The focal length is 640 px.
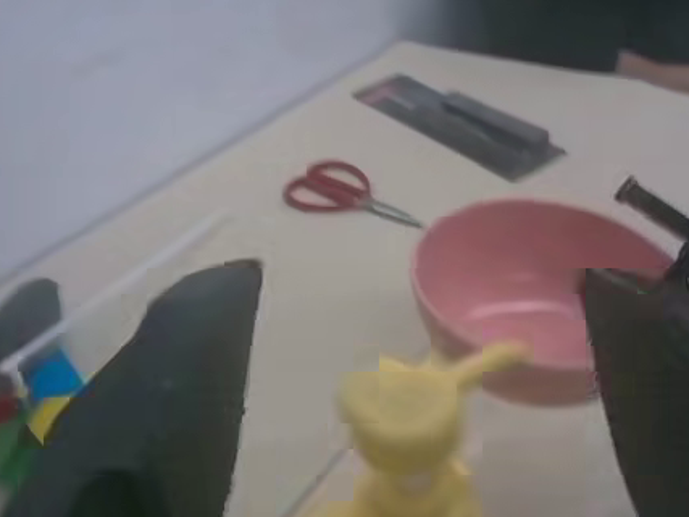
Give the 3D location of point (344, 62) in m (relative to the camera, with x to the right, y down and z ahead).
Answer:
(-0.002, -0.284, 0.918)

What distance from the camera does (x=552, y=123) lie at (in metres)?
0.747

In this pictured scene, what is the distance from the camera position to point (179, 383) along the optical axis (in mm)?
68

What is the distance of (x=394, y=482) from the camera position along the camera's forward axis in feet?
0.517

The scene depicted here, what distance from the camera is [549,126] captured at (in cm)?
74.5

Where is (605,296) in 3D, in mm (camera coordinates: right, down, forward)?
(38, 6, 92)

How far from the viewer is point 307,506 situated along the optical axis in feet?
1.326

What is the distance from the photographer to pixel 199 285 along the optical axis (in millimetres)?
88

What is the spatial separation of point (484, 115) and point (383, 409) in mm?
668

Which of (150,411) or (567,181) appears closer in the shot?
(150,411)

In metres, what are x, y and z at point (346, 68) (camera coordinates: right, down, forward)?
(0.000, -0.277, 0.927)

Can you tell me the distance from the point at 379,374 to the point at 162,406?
9.8 centimetres

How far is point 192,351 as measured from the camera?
72mm

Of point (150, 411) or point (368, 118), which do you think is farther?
point (368, 118)

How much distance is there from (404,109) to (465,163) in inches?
6.12

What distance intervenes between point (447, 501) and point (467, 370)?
0.035m

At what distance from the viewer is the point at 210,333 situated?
0.076 metres

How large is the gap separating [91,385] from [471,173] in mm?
646

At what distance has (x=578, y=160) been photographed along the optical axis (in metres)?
0.682

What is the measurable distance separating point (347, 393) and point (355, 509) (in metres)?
0.039
